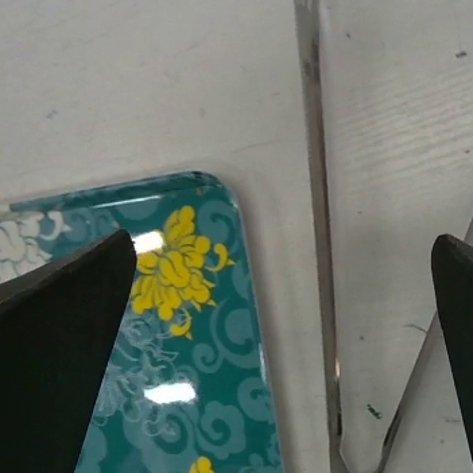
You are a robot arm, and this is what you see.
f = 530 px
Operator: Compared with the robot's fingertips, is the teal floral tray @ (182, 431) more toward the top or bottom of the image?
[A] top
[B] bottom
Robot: [B] bottom
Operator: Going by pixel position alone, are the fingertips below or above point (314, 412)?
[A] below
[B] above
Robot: [B] above
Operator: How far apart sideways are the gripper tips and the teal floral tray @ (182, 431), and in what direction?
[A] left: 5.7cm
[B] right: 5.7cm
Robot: [A] left: 5.7cm
